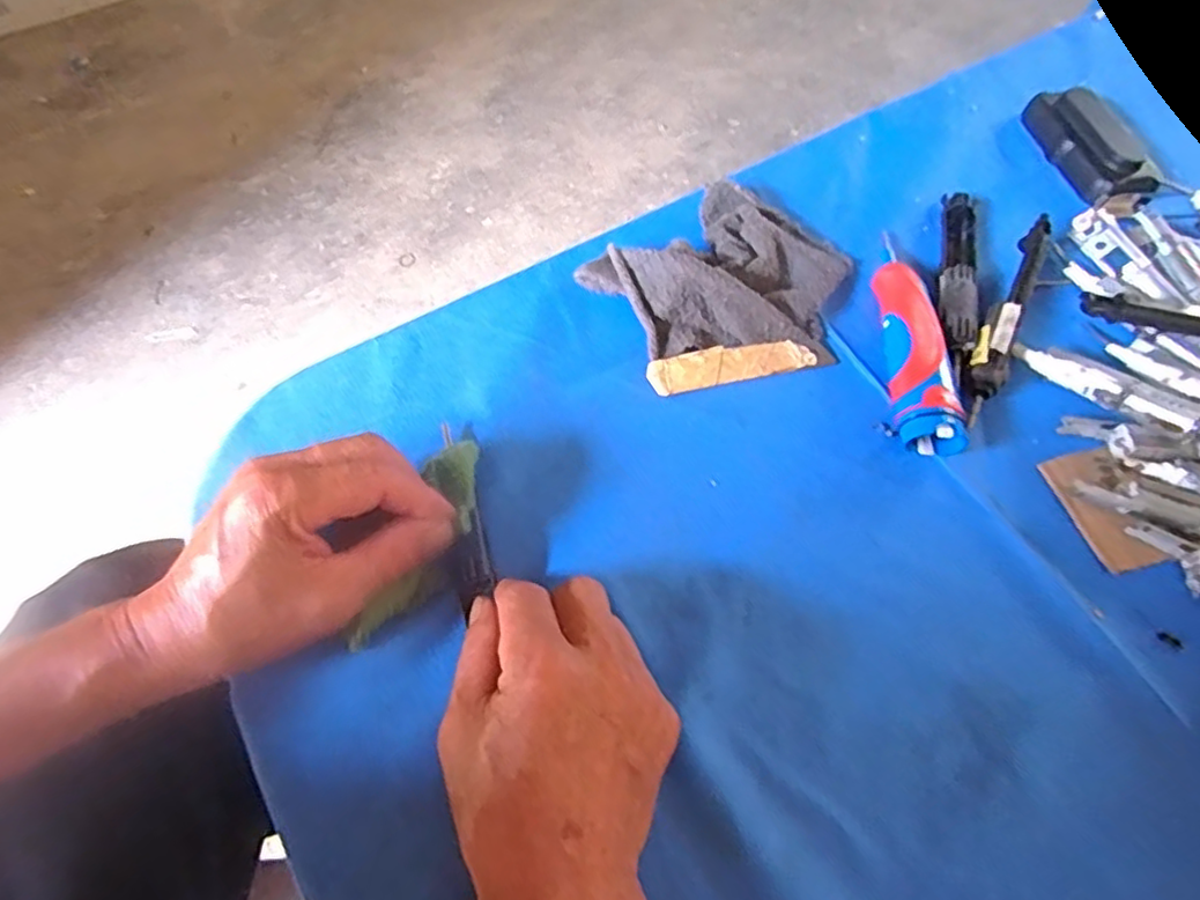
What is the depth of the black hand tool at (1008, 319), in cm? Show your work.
Edge pixels: (1039, 216), (971, 427)
True size across the line of sight ~ 13.5 cm
Size in pixels = sqrt((1039 - 971)**2 + (427 - 216)**2) = 222 px
Focal length ~ 710 px
Distance = focal length * true size / size in pixels = 710 * 13.5 / 222 = 43.2 cm
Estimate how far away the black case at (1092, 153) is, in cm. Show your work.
Edge pixels: (1044, 92), (1133, 195)
True size across the line of sight ~ 9.7 cm
Size in pixels = sqrt((1133 - 1044)**2 + (195 - 92)**2) = 136 px
Distance = focal length * true size / size in pixels = 710 * 9.7 / 136 = 50.6 cm
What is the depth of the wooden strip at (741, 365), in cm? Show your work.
Edge pixels: (648, 380), (809, 348)
True size across the line of sight ~ 9.7 cm
Size in pixels = sqrt((809 - 648)**2 + (380 - 348)**2) = 164 px
Distance = focal length * true size / size in pixels = 710 * 9.7 / 164 = 42.0 cm
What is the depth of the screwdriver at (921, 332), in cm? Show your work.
Edge pixels: (888, 236), (909, 450)
True size across the line of sight ~ 12.7 cm
Size in pixels = sqrt((909 - 888)**2 + (450 - 236)**2) = 215 px
Distance = focal length * true size / size in pixels = 710 * 12.7 / 215 = 41.9 cm
